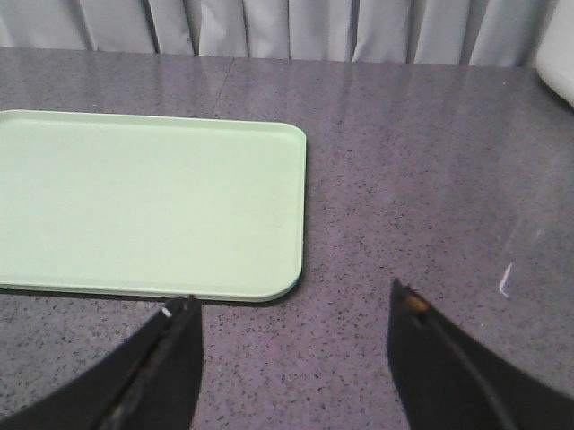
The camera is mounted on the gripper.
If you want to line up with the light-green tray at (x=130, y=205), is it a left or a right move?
left
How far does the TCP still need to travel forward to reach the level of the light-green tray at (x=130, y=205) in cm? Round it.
29
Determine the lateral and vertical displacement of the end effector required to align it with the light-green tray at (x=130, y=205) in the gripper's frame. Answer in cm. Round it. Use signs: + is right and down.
-15, 7
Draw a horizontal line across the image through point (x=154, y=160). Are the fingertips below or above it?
below
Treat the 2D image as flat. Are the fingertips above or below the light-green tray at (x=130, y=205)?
below
